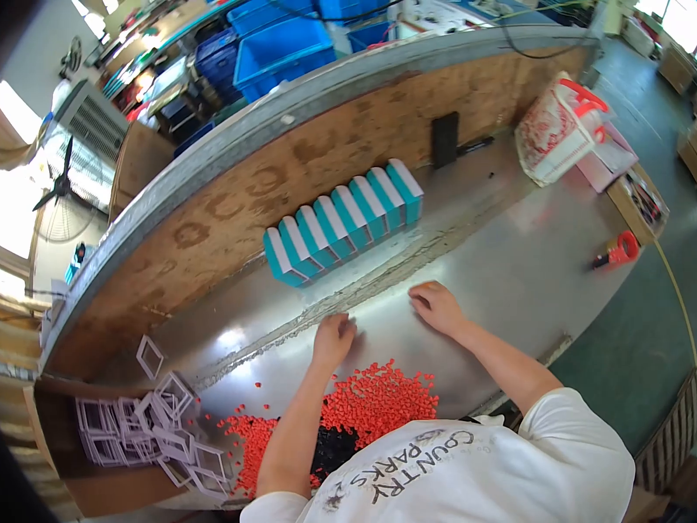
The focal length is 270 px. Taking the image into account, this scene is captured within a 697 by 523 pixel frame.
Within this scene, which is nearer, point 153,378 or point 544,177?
point 544,177

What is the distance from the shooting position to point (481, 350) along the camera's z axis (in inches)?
15.81

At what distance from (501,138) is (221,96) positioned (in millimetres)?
2519

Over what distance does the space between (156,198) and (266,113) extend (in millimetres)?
228

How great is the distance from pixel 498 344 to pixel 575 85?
630 mm

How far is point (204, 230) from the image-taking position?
0.491m

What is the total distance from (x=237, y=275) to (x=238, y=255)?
0.101 m

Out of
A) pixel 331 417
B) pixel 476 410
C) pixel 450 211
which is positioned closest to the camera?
pixel 476 410

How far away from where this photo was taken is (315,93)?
13.12 inches

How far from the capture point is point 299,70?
1.061 metres

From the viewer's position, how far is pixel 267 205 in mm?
531

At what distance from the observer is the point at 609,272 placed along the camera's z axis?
1.402 feet

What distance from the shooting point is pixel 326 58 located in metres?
1.055

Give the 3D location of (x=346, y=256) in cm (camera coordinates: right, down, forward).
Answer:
(-0.4, -1.2, 63.8)

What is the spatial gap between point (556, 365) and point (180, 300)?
159.2cm

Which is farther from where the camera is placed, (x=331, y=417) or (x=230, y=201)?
(x=331, y=417)

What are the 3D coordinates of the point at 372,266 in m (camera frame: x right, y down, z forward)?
(0.054, 0.012, 0.616)

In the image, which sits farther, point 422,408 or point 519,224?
point 519,224

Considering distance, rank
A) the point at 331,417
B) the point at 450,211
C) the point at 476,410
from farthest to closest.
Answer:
the point at 450,211
the point at 331,417
the point at 476,410

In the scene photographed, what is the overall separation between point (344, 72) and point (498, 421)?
72.1cm

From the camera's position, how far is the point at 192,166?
0.345 meters

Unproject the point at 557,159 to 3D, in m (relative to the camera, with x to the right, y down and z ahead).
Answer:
(0.508, -0.249, 0.468)

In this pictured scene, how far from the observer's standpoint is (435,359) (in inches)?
29.80
